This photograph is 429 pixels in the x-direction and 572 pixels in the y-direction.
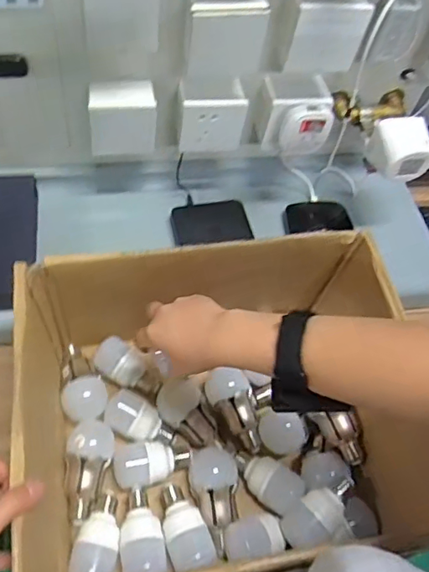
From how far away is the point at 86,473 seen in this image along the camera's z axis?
61.8cm

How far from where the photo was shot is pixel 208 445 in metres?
0.69

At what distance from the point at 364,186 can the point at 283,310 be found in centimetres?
35.5

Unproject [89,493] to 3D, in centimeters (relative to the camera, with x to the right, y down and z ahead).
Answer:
(-14.6, 23.9, 61.7)

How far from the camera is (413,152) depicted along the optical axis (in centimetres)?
69.2

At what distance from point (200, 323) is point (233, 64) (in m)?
0.47

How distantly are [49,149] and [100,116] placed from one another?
0.508 feet

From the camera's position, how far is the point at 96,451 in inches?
25.32

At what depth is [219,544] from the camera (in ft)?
2.03

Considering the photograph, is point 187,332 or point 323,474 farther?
point 323,474

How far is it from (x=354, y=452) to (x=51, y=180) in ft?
1.85

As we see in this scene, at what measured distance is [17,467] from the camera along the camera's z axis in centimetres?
43.7

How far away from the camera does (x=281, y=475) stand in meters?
0.65

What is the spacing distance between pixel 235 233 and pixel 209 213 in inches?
1.95

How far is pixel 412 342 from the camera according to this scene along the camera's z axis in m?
0.39

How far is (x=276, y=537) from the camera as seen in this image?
0.60 metres

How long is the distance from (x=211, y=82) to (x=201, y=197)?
0.610 feet

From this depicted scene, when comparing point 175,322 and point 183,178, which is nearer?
point 175,322

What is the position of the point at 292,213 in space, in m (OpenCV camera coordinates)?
(0.131, -0.122, 0.872)

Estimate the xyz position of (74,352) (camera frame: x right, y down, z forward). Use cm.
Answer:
(-19.3, 9.1, 71.0)

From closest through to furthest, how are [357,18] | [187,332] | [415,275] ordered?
[187,332]
[357,18]
[415,275]

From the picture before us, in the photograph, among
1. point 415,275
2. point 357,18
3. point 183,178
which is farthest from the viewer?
point 415,275

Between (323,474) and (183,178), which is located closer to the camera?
(323,474)
